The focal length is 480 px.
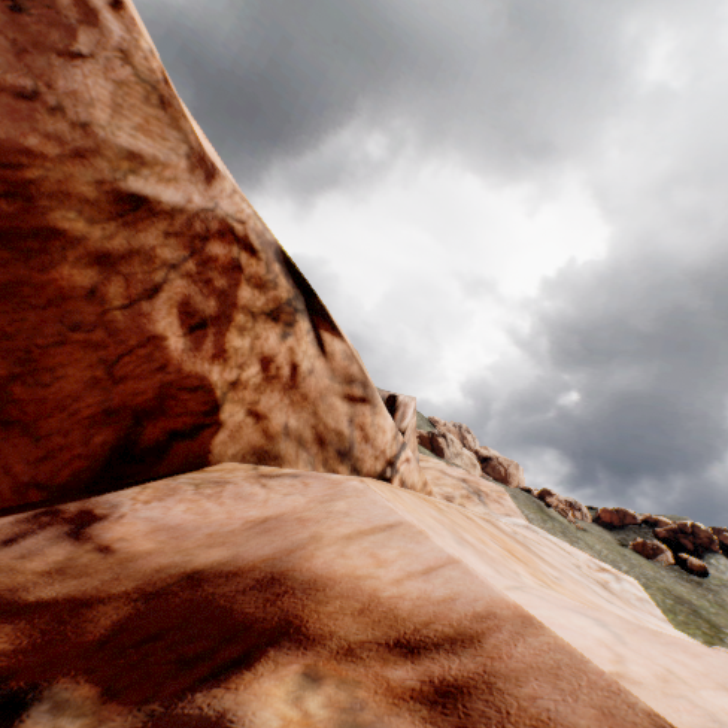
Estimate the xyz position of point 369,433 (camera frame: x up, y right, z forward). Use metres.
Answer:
(-1.29, 0.13, 8.65)

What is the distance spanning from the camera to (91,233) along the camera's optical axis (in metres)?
5.98

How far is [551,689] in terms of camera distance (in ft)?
6.18

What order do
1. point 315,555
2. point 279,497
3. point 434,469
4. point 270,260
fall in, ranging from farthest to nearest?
point 434,469
point 270,260
point 279,497
point 315,555

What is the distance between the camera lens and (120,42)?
22.1 feet

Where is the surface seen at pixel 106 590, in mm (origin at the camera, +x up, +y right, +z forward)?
(-1604, -1796, 3449)

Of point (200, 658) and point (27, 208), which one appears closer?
point (200, 658)

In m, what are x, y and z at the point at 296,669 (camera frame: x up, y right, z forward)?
(-1.44, -0.31, 2.20)

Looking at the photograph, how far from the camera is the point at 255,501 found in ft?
16.5

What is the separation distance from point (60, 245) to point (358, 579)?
5.13 meters

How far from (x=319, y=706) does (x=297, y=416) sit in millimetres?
5630

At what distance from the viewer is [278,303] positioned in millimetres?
7699

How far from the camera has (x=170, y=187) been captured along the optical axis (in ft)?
21.6

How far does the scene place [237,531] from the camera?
166 inches

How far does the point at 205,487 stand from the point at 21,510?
74.7 inches

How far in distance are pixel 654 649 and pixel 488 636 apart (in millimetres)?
1723

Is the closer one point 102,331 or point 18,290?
point 18,290

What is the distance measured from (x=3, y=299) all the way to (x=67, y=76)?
9.35 feet

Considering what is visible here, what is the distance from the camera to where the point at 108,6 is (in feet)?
22.4

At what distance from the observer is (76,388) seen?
5952 millimetres

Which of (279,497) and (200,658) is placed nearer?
(200,658)

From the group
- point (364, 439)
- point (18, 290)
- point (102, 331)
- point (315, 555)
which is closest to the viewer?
point (315, 555)

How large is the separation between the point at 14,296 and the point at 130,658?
4.57 m
